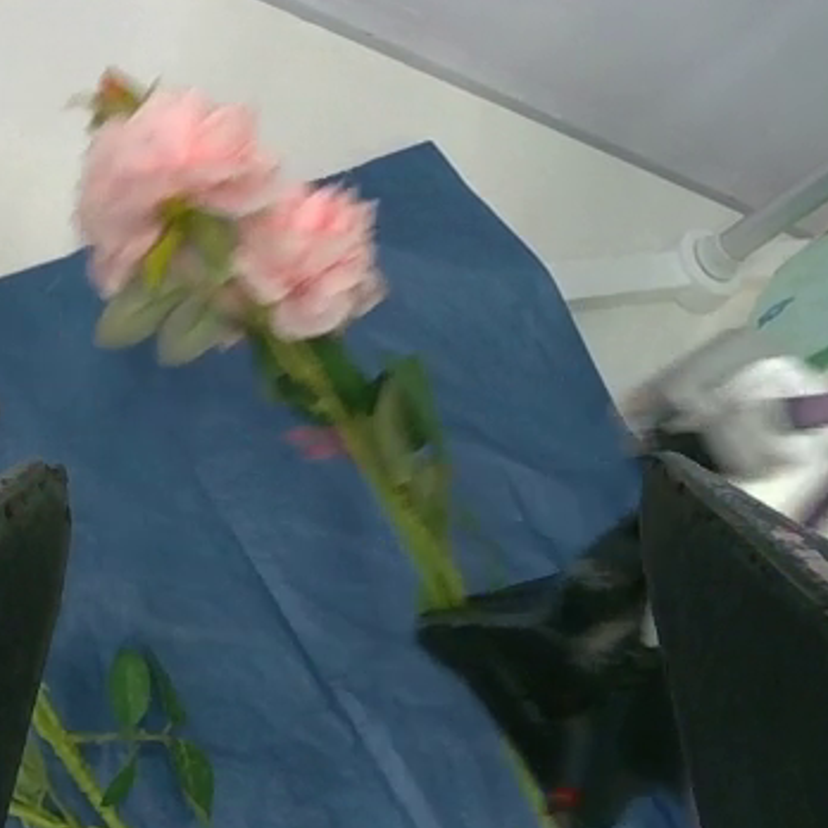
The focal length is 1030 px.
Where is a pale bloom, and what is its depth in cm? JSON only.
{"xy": [308, 272], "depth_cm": 35.7}
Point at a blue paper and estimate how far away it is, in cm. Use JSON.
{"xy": [239, 569], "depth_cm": 49.8}
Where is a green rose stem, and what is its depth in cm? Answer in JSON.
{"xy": [427, 546], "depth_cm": 37.7}
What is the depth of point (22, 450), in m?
0.482
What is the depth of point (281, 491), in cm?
52.9
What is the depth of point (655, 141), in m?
0.820
